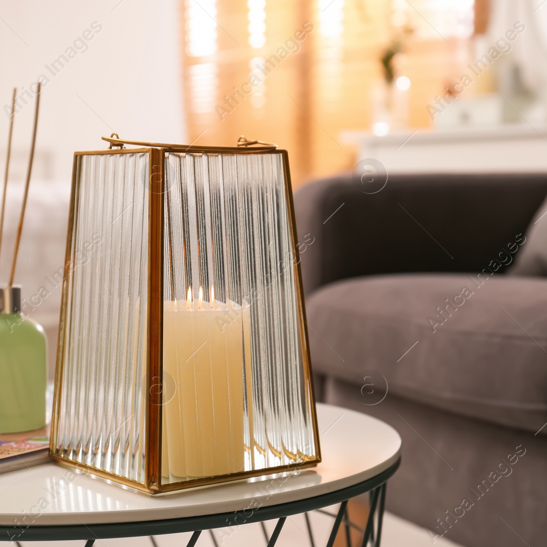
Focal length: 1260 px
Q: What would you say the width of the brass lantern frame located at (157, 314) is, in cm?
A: 16.7 cm
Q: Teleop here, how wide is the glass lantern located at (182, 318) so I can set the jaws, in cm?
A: 17.4 cm
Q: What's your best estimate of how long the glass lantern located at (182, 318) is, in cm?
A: 24.5 cm
